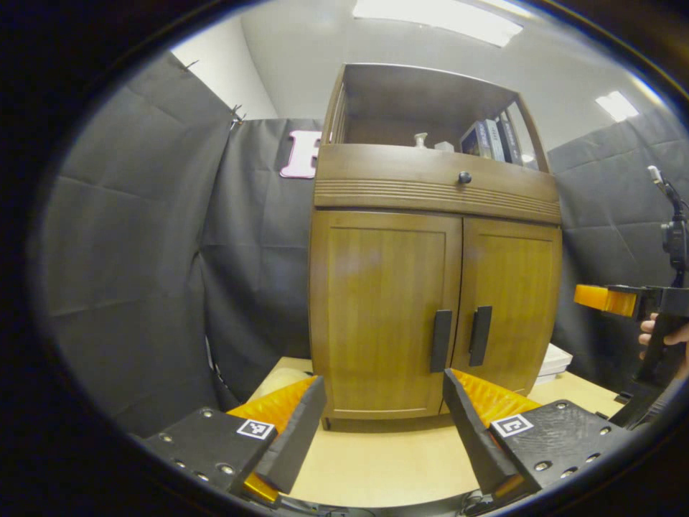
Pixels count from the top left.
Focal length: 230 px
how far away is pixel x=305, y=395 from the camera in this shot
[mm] 118 mm.
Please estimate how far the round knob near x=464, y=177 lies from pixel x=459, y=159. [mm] The distance is about 59 mm.
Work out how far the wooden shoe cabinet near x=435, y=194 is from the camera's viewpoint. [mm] Looks like 391 mm.
